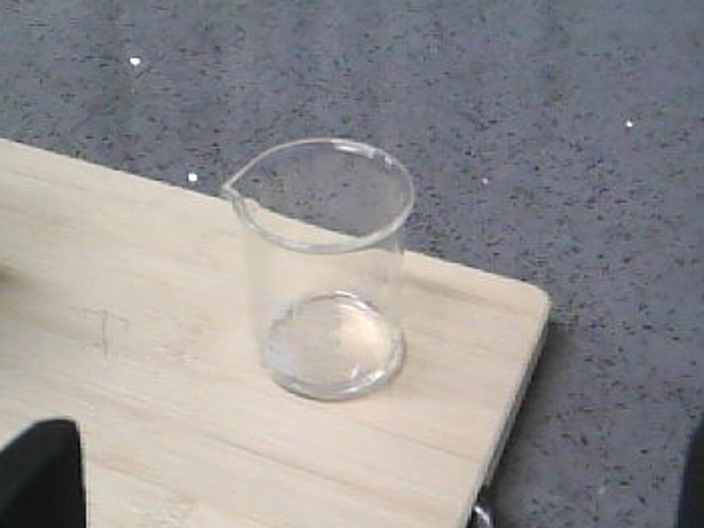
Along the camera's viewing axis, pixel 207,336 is 0.309 m out.
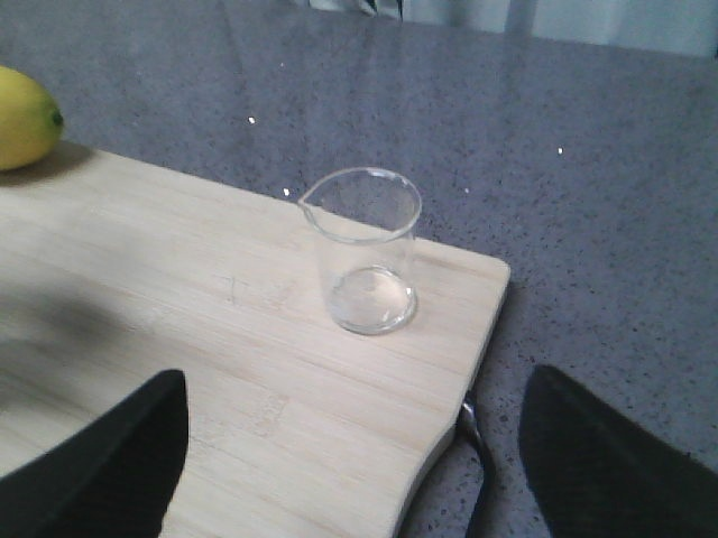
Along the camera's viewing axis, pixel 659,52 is 0.501 m out.
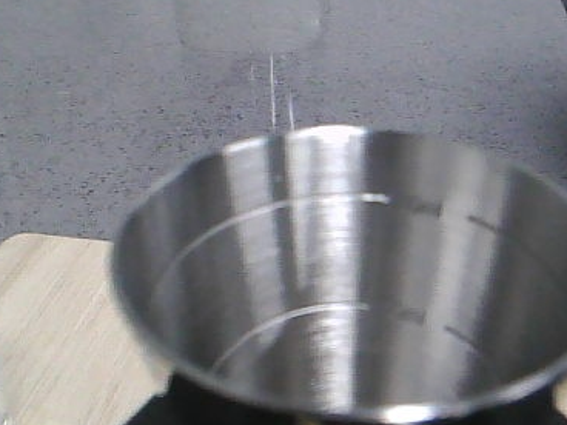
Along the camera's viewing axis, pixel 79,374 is 0.271 m out.
